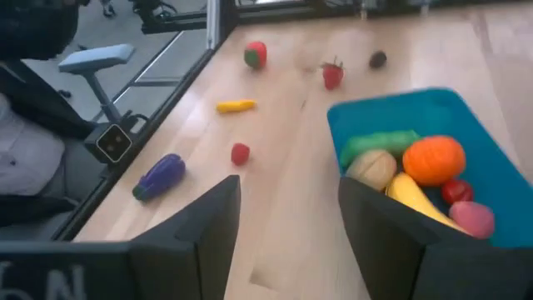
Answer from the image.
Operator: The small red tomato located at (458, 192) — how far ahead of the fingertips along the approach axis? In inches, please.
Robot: approximately 4.9 in
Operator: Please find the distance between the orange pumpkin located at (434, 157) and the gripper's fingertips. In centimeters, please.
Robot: approximately 20.4 cm
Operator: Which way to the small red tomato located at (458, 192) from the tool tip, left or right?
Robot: right
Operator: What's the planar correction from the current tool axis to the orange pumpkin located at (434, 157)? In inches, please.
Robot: right: 5.8 in; down: 1.6 in
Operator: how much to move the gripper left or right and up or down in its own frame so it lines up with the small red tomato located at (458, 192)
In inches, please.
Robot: right: 6.6 in; down: 2.7 in
